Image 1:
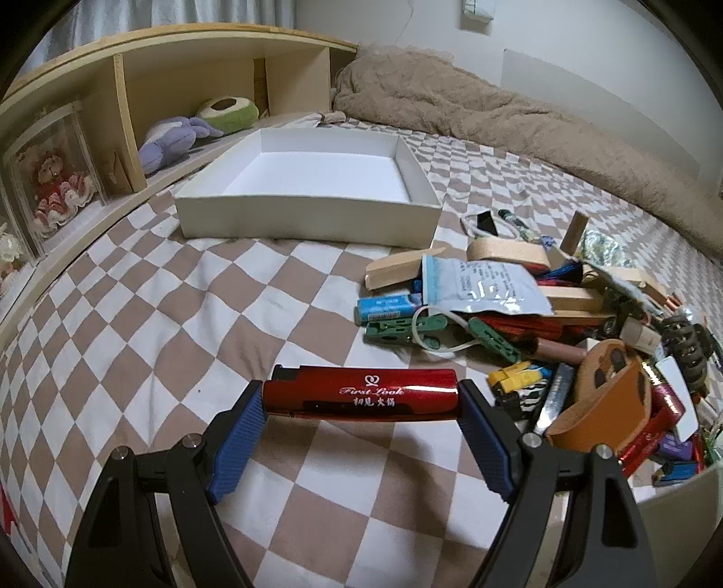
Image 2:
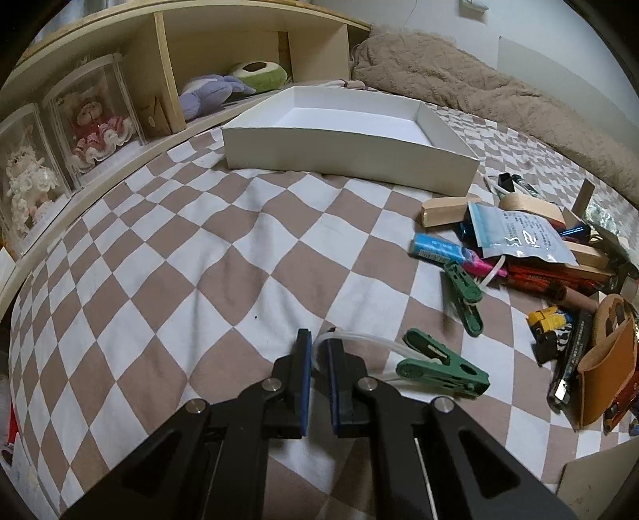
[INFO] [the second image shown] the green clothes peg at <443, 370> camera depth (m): 0.091
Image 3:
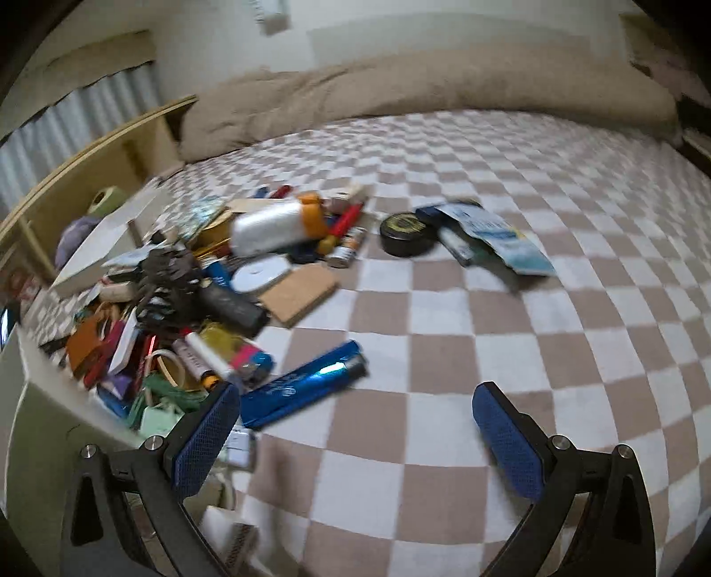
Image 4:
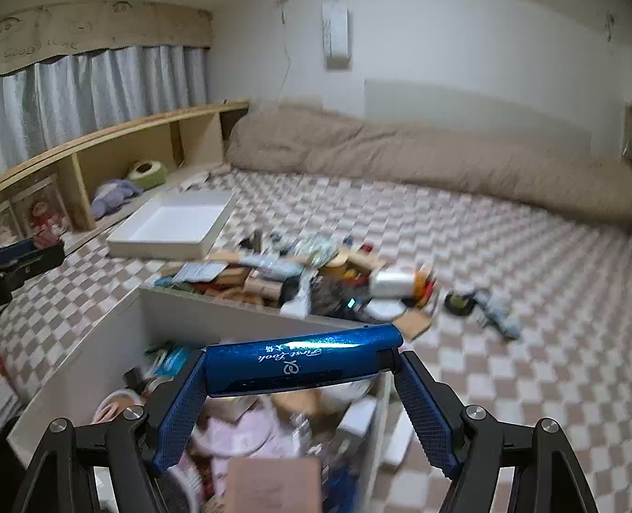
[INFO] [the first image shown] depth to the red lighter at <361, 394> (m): 0.103
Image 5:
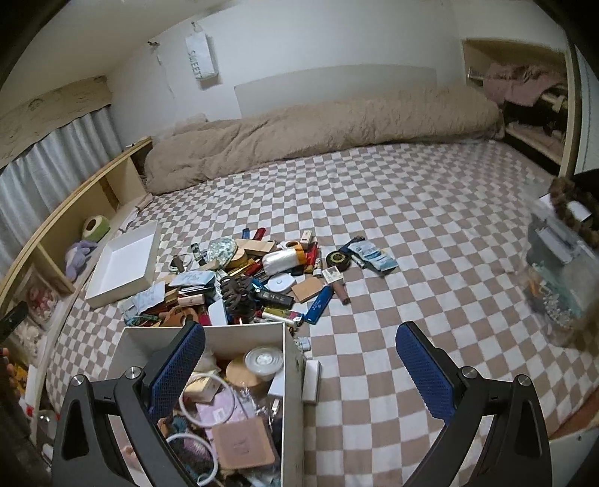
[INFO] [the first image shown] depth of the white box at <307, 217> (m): 0.241
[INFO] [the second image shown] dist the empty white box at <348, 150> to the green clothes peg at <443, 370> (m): 0.197
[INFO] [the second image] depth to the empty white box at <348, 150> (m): 0.207
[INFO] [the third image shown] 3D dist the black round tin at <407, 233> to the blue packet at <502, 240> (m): 0.076
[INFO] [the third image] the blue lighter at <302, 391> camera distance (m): 0.141
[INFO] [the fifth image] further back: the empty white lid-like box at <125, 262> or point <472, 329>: empty white lid-like box at <125, 262>
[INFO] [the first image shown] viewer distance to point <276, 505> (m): 0.104
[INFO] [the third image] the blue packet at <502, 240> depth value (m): 0.181
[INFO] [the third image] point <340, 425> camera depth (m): 0.131
